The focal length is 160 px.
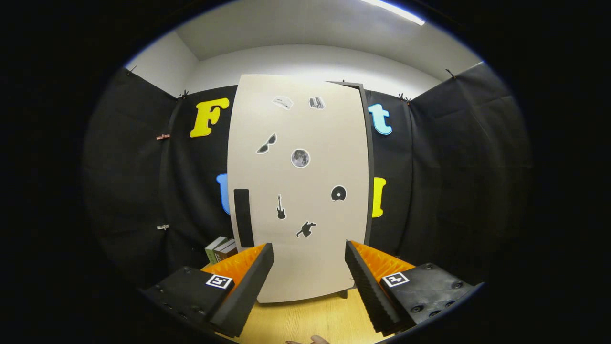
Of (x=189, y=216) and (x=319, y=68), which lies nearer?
(x=189, y=216)

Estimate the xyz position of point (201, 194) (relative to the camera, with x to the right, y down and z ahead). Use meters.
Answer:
(-0.647, 0.113, 0.775)

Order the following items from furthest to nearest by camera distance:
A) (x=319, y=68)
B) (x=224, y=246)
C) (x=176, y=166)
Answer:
(x=319, y=68) > (x=176, y=166) > (x=224, y=246)

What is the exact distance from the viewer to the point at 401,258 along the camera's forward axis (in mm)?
922

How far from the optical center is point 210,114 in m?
0.757

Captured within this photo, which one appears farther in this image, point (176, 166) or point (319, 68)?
point (319, 68)

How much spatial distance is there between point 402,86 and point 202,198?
5.817 ft

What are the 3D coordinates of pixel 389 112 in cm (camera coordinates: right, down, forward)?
(56.7, -53.3, 91.1)

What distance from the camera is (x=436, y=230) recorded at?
716 millimetres

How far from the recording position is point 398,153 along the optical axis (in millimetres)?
926

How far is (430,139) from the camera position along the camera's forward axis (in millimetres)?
792

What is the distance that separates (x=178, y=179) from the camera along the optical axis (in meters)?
0.730

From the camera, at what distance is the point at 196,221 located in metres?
0.766

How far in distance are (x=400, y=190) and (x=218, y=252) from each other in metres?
1.104

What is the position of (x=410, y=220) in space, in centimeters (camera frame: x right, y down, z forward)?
(72.9, 34.6, 92.8)

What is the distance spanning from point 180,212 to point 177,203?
0.070 metres

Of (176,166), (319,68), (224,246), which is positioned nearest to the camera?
(224,246)

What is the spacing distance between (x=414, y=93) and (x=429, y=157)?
0.718 metres

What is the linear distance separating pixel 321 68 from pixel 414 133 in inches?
34.35

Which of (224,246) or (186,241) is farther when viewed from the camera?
(186,241)

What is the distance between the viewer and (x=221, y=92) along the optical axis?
0.758 meters

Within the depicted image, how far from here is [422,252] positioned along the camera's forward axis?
762 mm

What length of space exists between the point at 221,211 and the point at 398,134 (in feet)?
4.186
